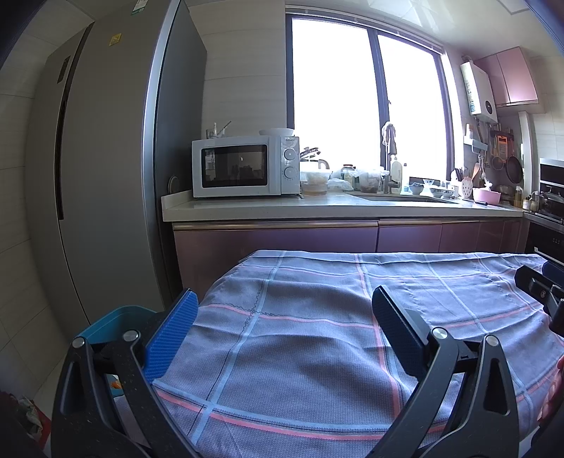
Q1. The tall grey fridge at (106, 159) — depth? Round it. Don't use digits.
A1. Fifty centimetres.

Q2. How far is the surface at (349, 107) to the surface at (304, 154)? Round it. Don't use digits.
A2. Fifty-two centimetres.

Q3. Which sits further from the lens, the blue-grey checked cloth at (317, 335) or the teal bin at (116, 321)?
A3. The teal bin.

Q4. So how far away from us is the surface at (256, 146) in this picture? Round it. Don't use digits.
A4. Eighty centimetres.

Q5. How much farther from the camera is the white microwave at (245, 167) than the surface at (380, 388)? Round it. Don't use digits.
A5. Sixty-nine centimetres.

Q6. 9 centimetres — is the surface at (388, 359) closer than that to the camera?
A6. No.

